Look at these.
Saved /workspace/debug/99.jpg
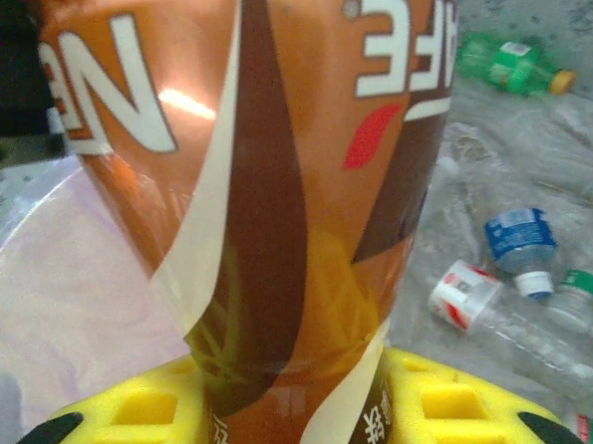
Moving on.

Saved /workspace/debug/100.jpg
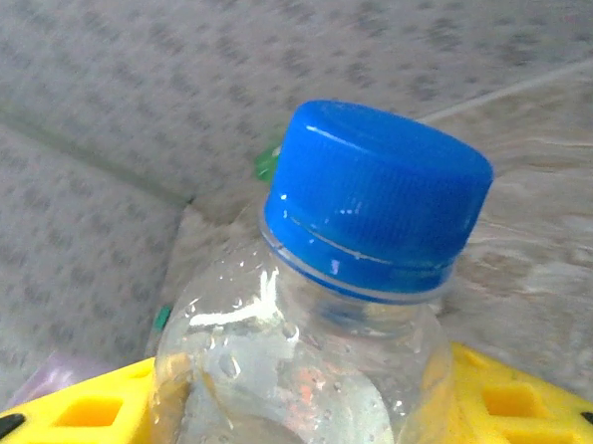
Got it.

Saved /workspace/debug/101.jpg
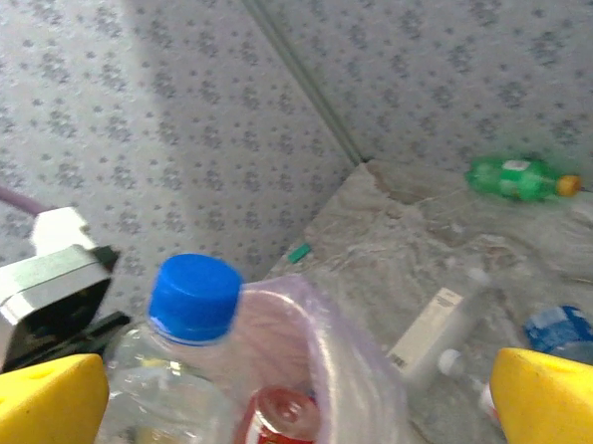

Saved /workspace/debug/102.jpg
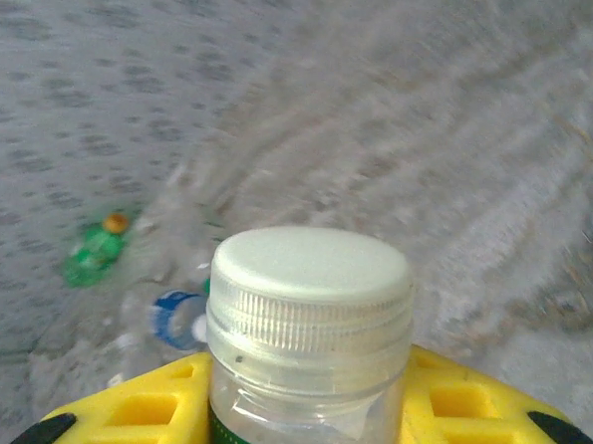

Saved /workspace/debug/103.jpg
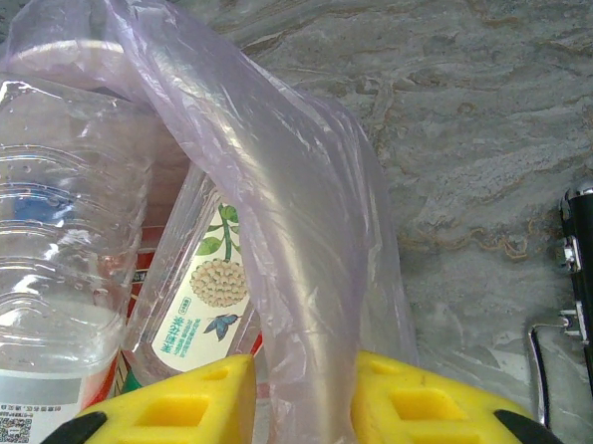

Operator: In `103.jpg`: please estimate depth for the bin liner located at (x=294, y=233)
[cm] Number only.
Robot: 9.1
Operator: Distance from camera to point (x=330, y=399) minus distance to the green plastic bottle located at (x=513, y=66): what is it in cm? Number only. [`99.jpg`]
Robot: -45.1
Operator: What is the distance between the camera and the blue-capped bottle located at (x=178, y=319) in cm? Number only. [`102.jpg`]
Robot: 42.2
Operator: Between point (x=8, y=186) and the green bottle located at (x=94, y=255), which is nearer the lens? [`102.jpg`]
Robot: point (x=8, y=186)
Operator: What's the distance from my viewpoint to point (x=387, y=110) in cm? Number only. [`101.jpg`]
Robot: 76.2
